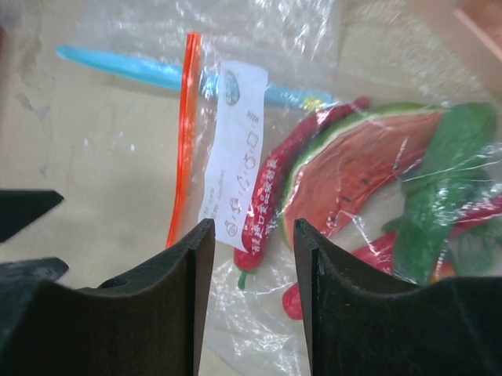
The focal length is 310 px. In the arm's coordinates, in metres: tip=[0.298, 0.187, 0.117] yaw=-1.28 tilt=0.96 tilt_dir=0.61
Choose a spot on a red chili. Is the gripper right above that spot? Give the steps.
Red chili: pixel (276, 168)
Spot straight below the gripper: (300, 214)
Offset right in the image ≈ -0.015 m
Offset up in the image ≈ 0.033 m
Image right, in the arm's axes = (cos(yaw), sin(yaw)) = (cos(-1.28), sin(-1.28)) = (0.287, -0.958)
Image up, in the arm's axes = (-sin(yaw), cos(yaw)) = (0.958, 0.287)
Move = offset right × image right + offset up × image up = -0.015 × (0.287, -0.958) + 0.033 × (0.958, 0.287) = (0.027, 0.024) m
New position = tip + move = (0.298, 0.187) + (0.027, 0.024) = (0.325, 0.211) m
Distance to move = √(0.027² + 0.024²) = 0.036 m
Lined up (within 0.02 m)? 0.036 ≥ 0.02, so no
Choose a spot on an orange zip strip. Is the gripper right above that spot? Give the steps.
Orange zip strip: pixel (192, 54)
Spot straight below the gripper: (300, 214)
Offset right in the image ≈ -0.087 m
Offset up in the image ≈ 0.129 m
Image right, in the arm's axes = (cos(yaw), sin(yaw)) = (cos(-1.28), sin(-1.28)) = (0.287, -0.958)
Image up, in the arm's axes = (-sin(yaw), cos(yaw)) = (0.958, 0.287)
Move = offset right × image right + offset up × image up = -0.087 × (0.287, -0.958) + 0.129 × (0.958, 0.287) = (0.099, 0.120) m
New position = tip + move = (0.298, 0.187) + (0.099, 0.120) = (0.397, 0.307) m
Distance to move = √(0.099² + 0.120²) = 0.156 m
Lined up (within 0.02 m)? 0.156 ≥ 0.02, so no
